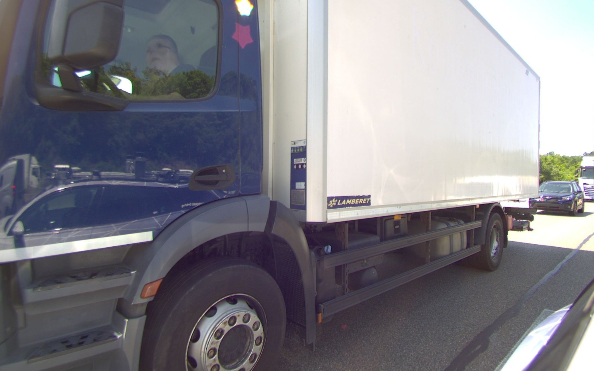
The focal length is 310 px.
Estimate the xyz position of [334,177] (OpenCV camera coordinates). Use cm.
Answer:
(33, -3, 246)

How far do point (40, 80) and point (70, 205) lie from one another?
57cm

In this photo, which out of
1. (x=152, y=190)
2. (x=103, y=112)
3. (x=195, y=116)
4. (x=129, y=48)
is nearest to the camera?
(x=129, y=48)

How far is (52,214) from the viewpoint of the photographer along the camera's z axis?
142 centimetres

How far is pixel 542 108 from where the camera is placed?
730 centimetres

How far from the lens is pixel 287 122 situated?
2801 mm

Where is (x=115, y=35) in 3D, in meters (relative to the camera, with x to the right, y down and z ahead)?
(-0.80, -0.64, 1.39)

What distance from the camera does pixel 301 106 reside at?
2.65 metres

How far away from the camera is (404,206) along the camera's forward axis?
3.09 metres

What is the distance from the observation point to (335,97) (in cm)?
244

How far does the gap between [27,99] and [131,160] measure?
0.48 m

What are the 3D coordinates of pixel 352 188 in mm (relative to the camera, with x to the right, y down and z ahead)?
(509, 56, 2617)

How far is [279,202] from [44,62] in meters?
1.87

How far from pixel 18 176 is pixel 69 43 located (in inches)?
24.5

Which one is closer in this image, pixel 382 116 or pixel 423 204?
pixel 382 116

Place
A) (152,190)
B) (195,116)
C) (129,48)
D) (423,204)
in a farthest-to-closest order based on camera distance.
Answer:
(423,204), (195,116), (152,190), (129,48)

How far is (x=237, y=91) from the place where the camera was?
2.03 m

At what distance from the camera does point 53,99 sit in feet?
4.71

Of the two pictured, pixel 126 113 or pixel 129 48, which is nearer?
pixel 129 48

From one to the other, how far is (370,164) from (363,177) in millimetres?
151

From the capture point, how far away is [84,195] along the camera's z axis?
4.91 feet

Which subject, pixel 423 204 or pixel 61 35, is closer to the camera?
pixel 61 35

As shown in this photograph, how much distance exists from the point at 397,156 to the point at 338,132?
34.5 inches
